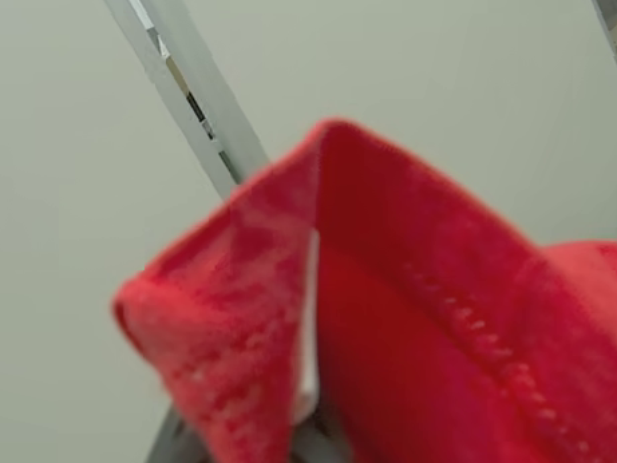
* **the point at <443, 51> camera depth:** 1006 mm
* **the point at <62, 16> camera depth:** 598 mm
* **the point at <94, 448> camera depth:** 534 mm
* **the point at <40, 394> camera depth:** 514 mm
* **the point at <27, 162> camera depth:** 548 mm
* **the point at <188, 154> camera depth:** 670 mm
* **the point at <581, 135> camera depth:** 1245 mm
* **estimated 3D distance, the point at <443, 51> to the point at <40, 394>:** 755 mm
